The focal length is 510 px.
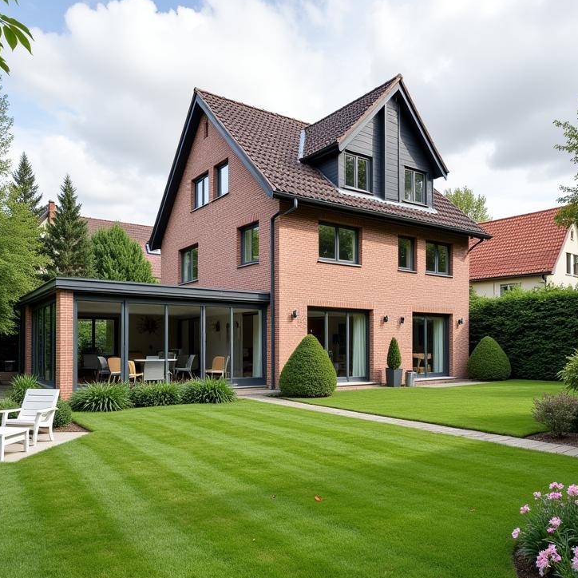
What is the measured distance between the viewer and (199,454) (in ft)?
25.2

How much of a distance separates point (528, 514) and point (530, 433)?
16.8 ft

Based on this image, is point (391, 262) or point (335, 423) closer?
point (335, 423)

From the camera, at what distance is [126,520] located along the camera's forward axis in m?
5.08

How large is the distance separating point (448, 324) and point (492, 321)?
2.19m

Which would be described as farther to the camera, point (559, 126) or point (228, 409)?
point (559, 126)

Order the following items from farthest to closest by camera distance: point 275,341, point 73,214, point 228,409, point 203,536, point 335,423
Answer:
point 73,214 → point 275,341 → point 228,409 → point 335,423 → point 203,536

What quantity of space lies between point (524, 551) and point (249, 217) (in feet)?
49.8

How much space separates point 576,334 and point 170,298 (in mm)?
15498

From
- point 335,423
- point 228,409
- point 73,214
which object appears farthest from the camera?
point 73,214

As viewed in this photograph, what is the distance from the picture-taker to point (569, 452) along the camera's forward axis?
7988 millimetres

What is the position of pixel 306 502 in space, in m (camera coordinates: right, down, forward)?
(0.19, 2.34, 5.52)

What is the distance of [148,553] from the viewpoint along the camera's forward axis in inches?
169

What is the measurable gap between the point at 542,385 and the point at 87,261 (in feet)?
102

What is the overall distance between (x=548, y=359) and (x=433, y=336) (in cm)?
460

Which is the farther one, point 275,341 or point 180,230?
point 180,230

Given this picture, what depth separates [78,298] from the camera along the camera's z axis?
14.3 metres

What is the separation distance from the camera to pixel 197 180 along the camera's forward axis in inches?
869

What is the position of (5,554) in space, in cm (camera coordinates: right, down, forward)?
(-242, 227, 431)

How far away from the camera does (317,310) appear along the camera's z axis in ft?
59.4

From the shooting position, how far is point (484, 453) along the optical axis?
7719 mm

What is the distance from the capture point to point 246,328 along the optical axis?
1836 centimetres

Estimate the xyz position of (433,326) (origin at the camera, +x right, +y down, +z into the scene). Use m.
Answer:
(6.27, 1.63, 21.86)
